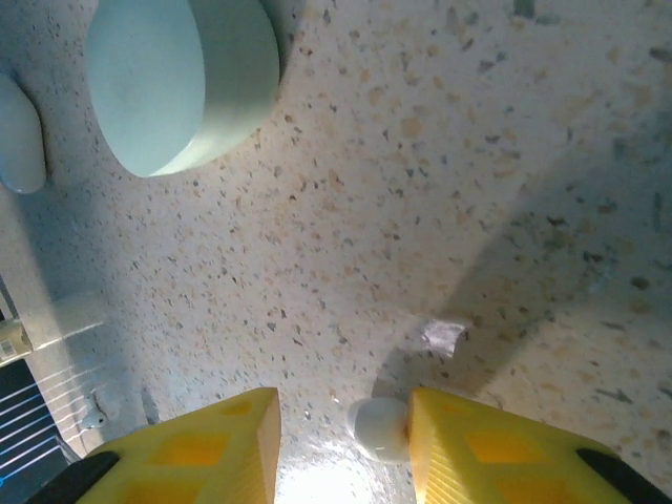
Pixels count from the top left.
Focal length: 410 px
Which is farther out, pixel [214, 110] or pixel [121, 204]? Pixel [121, 204].
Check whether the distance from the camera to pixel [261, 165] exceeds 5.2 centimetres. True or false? True.
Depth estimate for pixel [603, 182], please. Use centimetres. 6.4 centimetres.
